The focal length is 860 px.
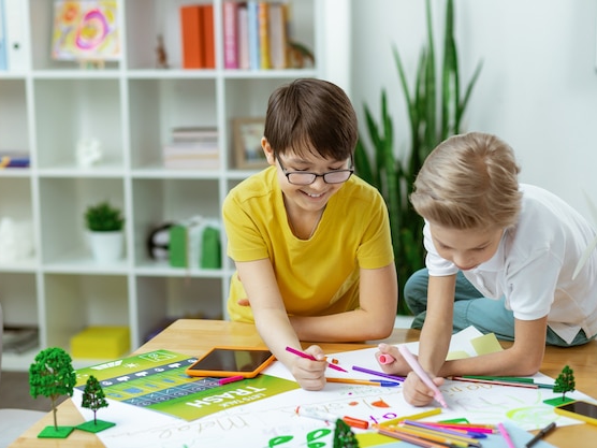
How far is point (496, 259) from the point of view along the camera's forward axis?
1.72 m

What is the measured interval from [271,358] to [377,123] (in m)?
2.13

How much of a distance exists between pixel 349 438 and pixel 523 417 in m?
0.39

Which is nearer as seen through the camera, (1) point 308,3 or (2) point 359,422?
(2) point 359,422

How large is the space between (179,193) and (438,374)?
2471 millimetres

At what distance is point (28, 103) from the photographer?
366cm

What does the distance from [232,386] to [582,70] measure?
2475 mm

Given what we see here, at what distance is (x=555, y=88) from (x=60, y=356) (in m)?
2.70

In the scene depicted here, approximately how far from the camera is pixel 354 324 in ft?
6.23

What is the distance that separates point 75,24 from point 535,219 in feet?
8.47

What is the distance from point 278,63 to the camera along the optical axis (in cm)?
351

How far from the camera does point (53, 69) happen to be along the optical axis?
3.75 metres

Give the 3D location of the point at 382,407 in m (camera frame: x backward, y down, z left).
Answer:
(-1.48, 0.31, -0.14)

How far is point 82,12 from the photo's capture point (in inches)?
144

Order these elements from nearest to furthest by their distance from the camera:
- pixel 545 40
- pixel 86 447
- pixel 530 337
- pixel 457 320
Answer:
1. pixel 86 447
2. pixel 530 337
3. pixel 457 320
4. pixel 545 40

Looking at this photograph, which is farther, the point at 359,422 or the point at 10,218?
the point at 10,218

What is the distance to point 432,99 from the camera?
348 cm

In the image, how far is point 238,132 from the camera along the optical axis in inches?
141

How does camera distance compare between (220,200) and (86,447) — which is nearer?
(86,447)

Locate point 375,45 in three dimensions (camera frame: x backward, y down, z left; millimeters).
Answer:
(-3665, -755, -325)

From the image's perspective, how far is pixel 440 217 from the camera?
5.02ft

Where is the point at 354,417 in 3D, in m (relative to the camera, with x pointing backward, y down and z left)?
(-1.44, 0.32, -0.09)

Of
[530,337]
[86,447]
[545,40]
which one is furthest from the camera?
[545,40]
